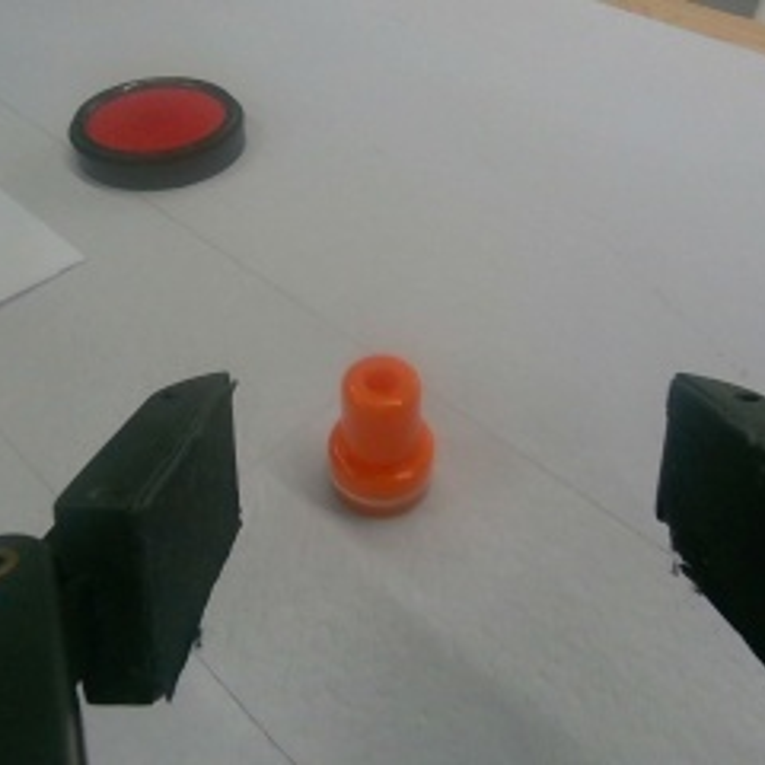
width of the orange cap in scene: 0.9 inches
